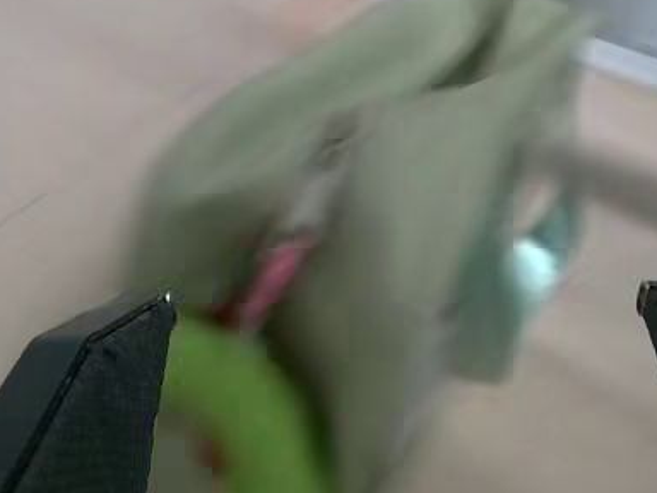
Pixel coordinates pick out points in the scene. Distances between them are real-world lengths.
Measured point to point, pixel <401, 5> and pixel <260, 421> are 0.177 m apart.
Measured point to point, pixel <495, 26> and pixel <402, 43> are 0.055 m apart.
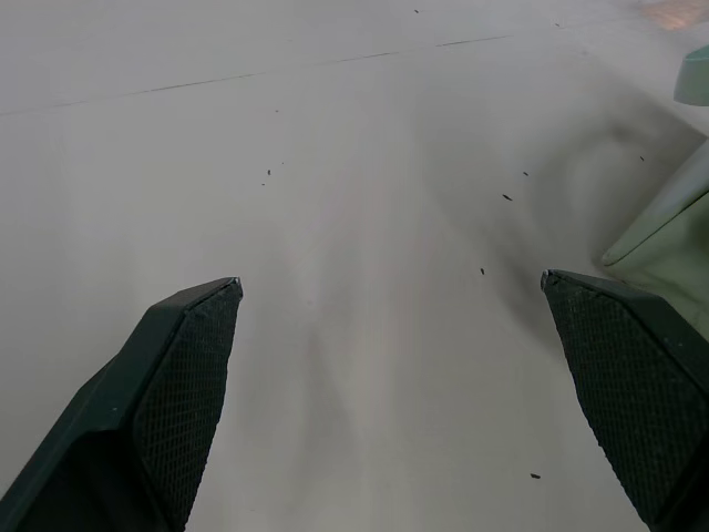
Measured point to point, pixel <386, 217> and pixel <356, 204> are 0.017 m apart.
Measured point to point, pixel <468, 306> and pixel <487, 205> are 0.072 m apart.
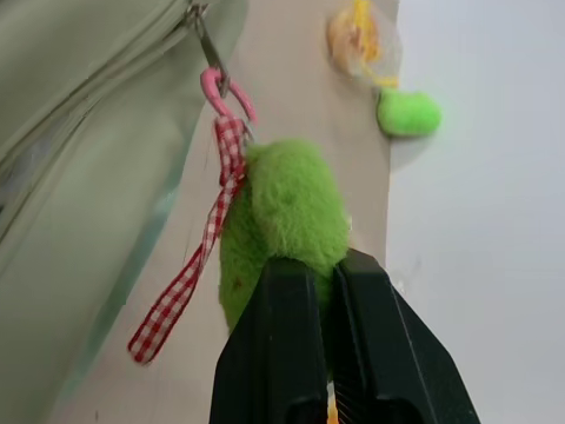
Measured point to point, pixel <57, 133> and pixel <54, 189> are 0.014 m apart.
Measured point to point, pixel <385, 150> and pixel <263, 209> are 0.640 m apart.
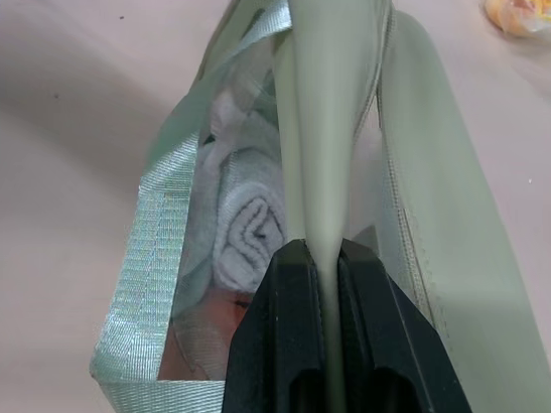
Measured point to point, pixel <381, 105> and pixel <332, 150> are 0.041 m apart.
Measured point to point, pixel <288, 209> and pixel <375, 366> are 0.051 m apart.
